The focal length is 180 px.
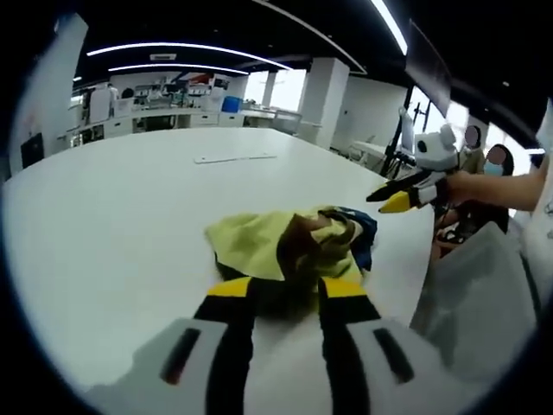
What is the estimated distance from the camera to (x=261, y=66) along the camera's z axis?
18.059 ft

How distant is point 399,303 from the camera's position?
7.57 inches

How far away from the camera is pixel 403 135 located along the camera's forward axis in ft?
2.604

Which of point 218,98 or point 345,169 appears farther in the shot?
point 218,98

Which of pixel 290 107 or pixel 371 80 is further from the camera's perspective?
pixel 290 107

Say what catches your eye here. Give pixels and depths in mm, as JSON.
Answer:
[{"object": "white table", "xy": [130, 225], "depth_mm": 211}, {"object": "thin flat strip", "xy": [236, 157], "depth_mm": 560}, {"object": "garment", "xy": [289, 243], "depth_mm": 166}]

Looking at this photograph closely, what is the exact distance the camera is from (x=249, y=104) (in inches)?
197.16

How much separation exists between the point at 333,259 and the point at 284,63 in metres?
6.701

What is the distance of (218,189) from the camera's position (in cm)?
36.4

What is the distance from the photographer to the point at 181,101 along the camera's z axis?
15.004 feet

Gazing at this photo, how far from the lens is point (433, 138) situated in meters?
0.211

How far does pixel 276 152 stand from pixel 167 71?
703.9cm

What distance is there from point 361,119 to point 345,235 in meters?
5.425

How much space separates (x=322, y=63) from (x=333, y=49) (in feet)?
1.903

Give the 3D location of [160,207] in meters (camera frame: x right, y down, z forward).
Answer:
(-0.219, 0.009, 0.267)

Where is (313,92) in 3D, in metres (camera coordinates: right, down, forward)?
(0.753, -2.872, 4.123)

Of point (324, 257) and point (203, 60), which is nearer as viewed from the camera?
point (324, 257)

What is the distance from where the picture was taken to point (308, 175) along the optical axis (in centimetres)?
54.1
